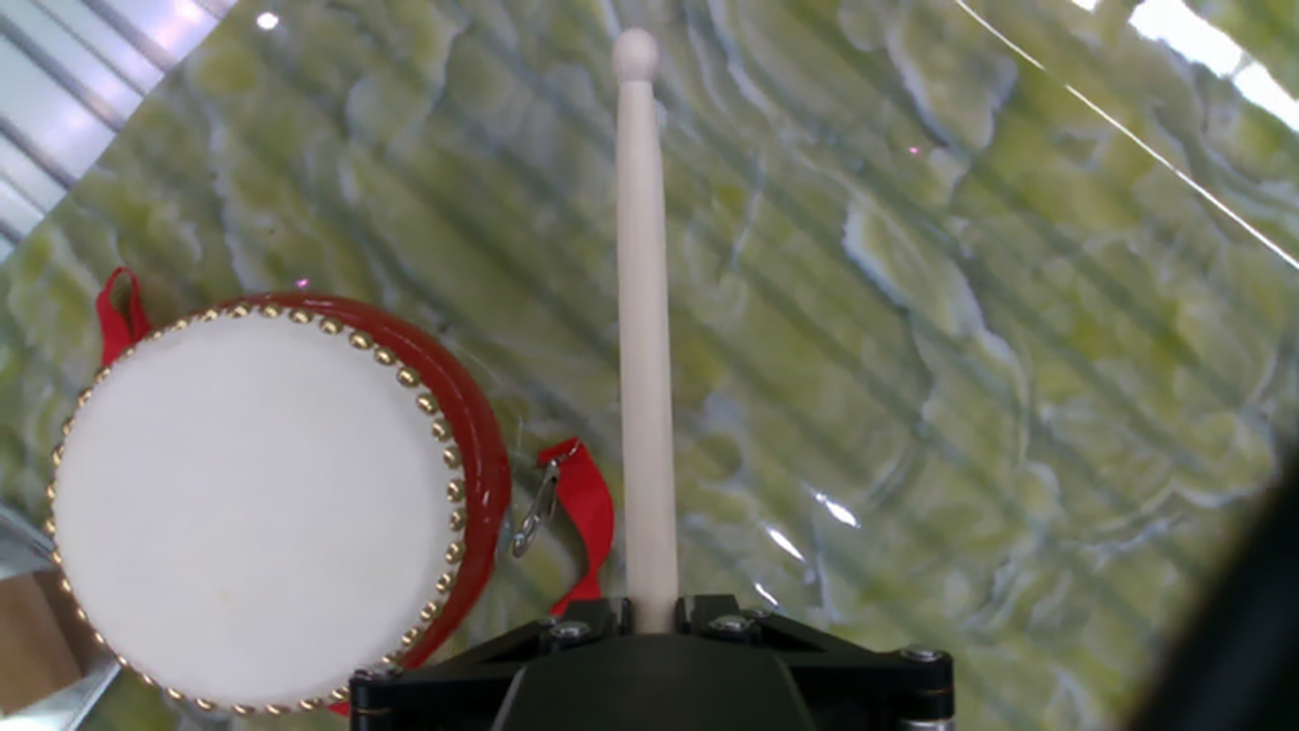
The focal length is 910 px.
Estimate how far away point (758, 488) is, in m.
0.476
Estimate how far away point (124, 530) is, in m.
0.356
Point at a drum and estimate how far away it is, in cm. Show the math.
Location: (281, 486)
Endpoints: (78, 603), (481, 397)
Span in pixels = √((481 − 78)² + (603 − 397)²) = 453 px
Physical span ≈ 17.4 cm
Distance from the camera = focal length × physical span / span in pixels = 910 × 17.4 / 453 = 35.0 cm
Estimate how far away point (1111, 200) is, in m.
0.476
